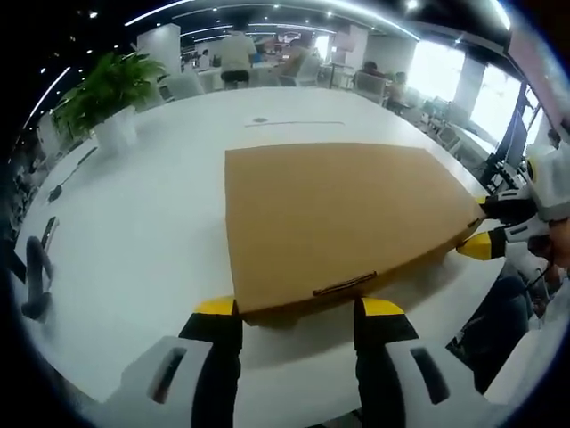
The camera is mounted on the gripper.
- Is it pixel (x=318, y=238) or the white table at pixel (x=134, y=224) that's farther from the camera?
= white table at pixel (x=134, y=224)
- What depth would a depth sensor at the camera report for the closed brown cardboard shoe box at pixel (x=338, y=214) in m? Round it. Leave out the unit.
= 0.13
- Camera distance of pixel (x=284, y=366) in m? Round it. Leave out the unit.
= 0.13
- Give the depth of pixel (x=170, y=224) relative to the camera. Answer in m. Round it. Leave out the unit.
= 0.22
